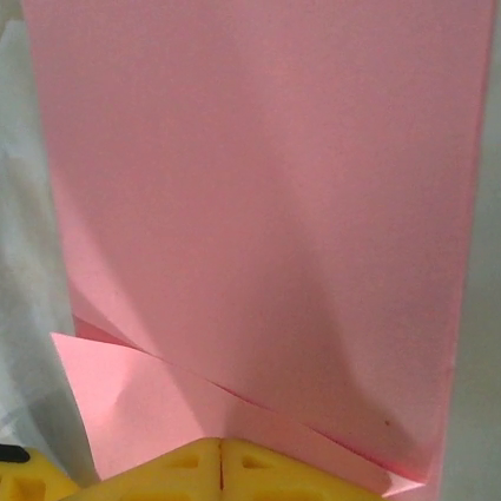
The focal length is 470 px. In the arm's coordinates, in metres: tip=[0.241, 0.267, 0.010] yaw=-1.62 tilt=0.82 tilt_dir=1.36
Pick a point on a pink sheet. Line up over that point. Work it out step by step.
Pink sheet: at (262, 159)
Where the gripper would land: (227, 458)
Offset right in the image ≈ 0.008 m
Offset up in the image ≈ 0.059 m
Image right, in the arm's axes = (cos(yaw), sin(yaw)) = (cos(-1.62), sin(-1.62)) = (-0.049, -0.999)
Image up, in the arm's axes = (-sin(yaw), cos(yaw)) = (0.999, -0.049)
Move = offset right × image right + offset up × image up = 0.008 × (-0.049, -0.999) + 0.059 × (0.999, -0.049) = (0.059, -0.011) m
Target = tip + move = (0.241, 0.267) + (0.059, -0.011) = (0.300, 0.256) m
Distance to move = √(0.059² + (-0.011)²) = 0.060 m
Lined up before the move (within 0.02 m)? 0.060 ≥ 0.02, so no
